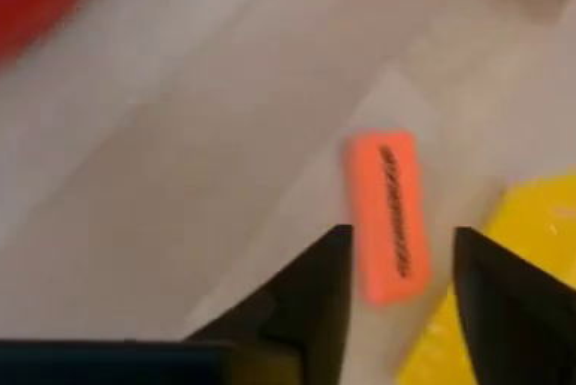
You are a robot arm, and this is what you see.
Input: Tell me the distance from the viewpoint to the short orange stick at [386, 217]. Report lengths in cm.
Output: Its depth is about 15.9 cm.
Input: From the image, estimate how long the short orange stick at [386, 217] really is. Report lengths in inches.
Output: Maybe 2.2 in.
